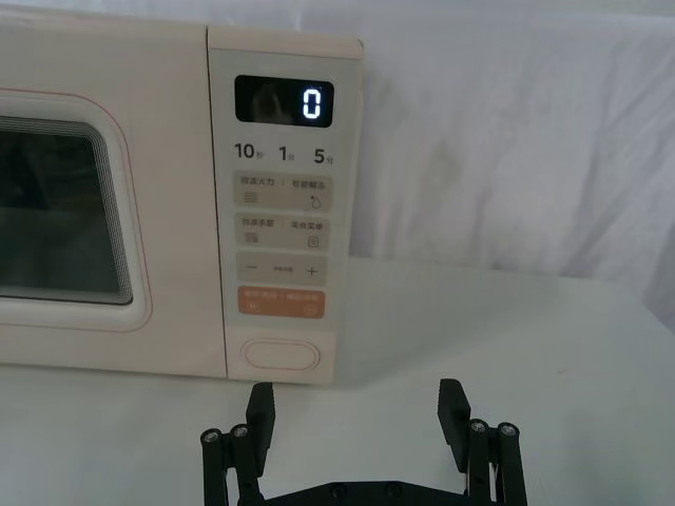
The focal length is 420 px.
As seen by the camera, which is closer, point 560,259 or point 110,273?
point 110,273

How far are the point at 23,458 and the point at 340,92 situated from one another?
1.075 feet

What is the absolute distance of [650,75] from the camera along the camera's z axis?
0.51m

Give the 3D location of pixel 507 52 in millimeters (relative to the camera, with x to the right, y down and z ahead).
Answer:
(212, -250, 507)

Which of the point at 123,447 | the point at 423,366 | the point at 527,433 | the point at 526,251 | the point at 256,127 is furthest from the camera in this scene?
the point at 526,251

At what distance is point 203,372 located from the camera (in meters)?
0.35

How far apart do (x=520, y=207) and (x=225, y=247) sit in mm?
461

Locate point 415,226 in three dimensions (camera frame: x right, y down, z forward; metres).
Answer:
(0.118, -0.044, 0.621)

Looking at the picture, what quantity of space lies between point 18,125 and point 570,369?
19.65 inches

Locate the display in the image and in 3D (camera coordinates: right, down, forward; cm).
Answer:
[284,102], at (-3.1, -9.1, 24.6)

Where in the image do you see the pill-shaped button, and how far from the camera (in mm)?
(280, 355), 343 mm

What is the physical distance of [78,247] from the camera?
0.30 meters

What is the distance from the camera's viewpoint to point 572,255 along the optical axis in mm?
624

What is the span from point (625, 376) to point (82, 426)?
1.614ft

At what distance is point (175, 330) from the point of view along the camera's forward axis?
33.3 centimetres

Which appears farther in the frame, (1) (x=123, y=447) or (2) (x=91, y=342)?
(2) (x=91, y=342)

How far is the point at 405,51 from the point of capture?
20.46 inches

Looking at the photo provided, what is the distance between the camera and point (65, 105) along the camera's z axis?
9.81 inches

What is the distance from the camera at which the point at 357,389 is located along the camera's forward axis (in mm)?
368
